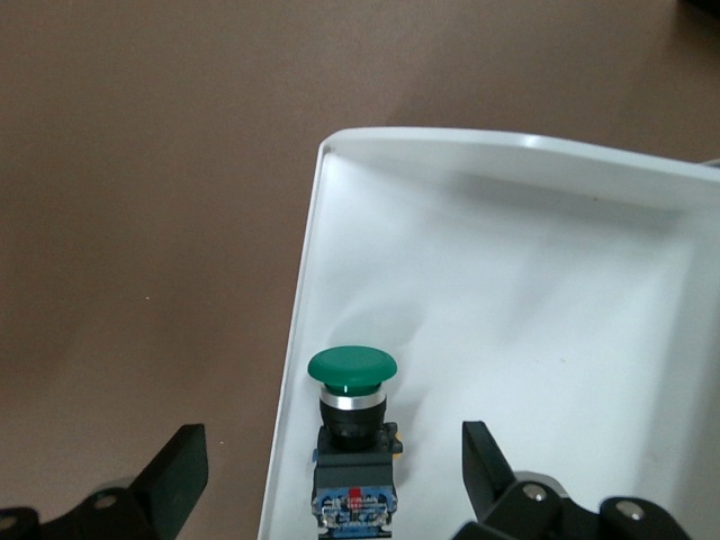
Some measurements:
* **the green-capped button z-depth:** 7.0 in
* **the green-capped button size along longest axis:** 1.4 in
